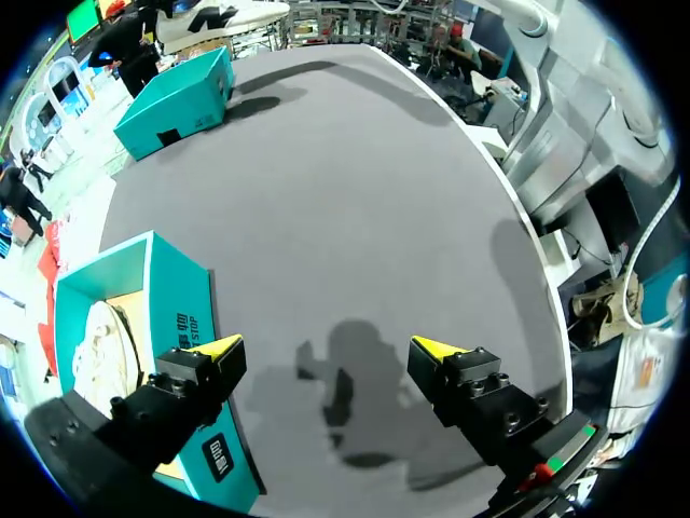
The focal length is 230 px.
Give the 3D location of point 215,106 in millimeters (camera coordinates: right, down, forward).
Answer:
(-296, -366, 399)

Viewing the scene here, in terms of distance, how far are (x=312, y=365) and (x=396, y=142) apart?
1.447ft

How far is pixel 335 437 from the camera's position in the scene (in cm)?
23.6

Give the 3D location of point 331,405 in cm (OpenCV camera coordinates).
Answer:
(-0.9, 19.2, 25.5)

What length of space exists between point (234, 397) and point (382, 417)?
0.204 metres

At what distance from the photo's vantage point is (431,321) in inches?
11.75

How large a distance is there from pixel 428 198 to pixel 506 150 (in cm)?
89.2

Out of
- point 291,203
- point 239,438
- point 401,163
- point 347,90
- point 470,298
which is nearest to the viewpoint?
point 239,438

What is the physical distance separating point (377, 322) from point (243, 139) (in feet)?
1.489

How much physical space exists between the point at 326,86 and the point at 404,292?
23.26 inches

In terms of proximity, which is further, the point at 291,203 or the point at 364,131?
the point at 364,131

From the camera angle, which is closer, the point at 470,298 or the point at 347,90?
the point at 470,298

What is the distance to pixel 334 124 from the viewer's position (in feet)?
1.455

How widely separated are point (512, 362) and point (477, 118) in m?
2.395

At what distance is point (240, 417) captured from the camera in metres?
0.240

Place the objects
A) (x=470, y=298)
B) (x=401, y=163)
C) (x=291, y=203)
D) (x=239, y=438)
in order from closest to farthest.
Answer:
(x=239, y=438)
(x=470, y=298)
(x=291, y=203)
(x=401, y=163)

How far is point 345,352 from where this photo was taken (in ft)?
0.924

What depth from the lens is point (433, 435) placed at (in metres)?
0.234

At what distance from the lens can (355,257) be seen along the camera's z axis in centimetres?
33.1

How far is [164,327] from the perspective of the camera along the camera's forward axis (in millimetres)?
172

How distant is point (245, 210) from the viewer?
35.5 cm

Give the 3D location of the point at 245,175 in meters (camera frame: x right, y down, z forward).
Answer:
(-0.175, -0.156, 0.384)

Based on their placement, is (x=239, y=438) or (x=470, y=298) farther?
(x=470, y=298)
